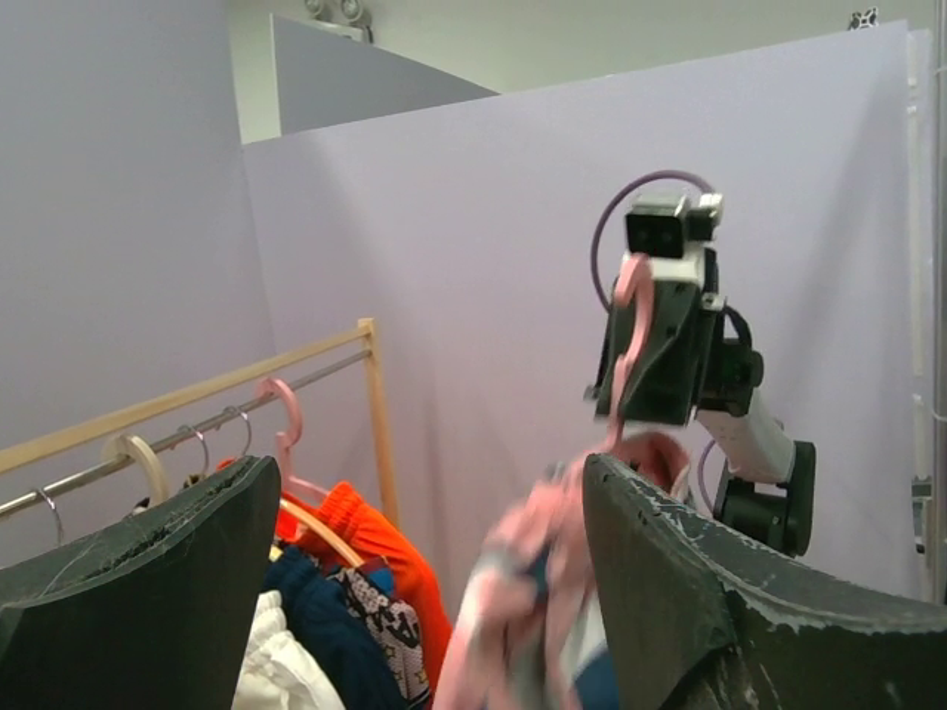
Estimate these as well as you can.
Best lateral move for the gripper to clear the fabric near (329, 632): right.
The sideways direction that takes the gripper away from the white garment near (275, 681) is right.
